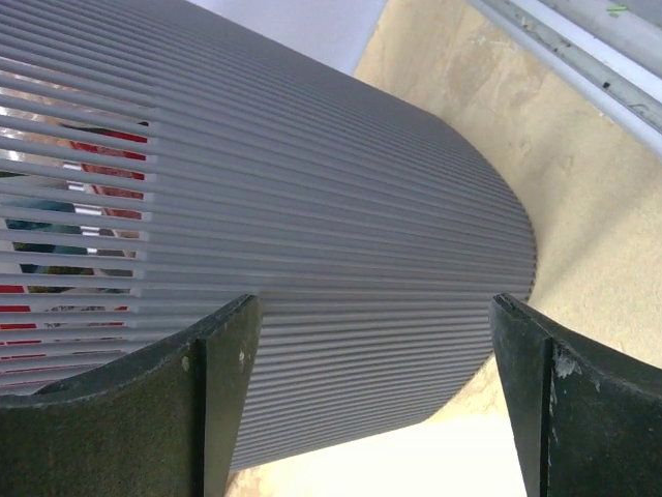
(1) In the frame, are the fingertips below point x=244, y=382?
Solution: No.
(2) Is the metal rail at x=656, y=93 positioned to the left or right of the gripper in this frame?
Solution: Right.
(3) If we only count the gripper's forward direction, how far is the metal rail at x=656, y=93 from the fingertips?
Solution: 10.8 centimeters.
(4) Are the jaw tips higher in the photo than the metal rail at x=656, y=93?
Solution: No.
